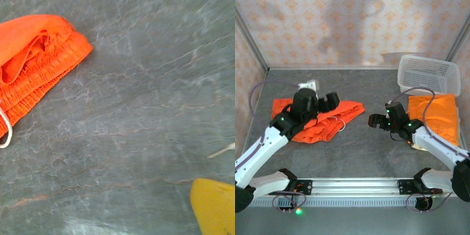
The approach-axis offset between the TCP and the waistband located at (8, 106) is 17.6 cm.
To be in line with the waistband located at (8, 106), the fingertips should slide 11.9 cm left.
